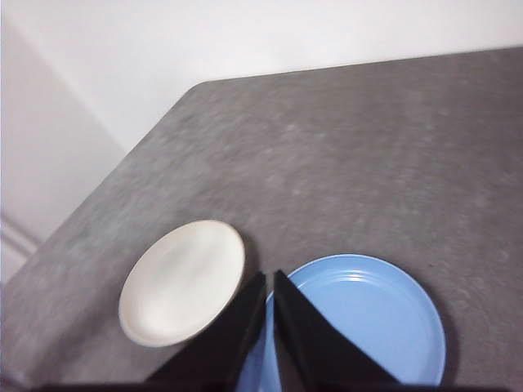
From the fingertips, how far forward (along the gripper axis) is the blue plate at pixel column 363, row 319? 8.7 inches
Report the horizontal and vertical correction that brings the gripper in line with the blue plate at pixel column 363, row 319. 4.1 inches to the right and 7.9 inches down
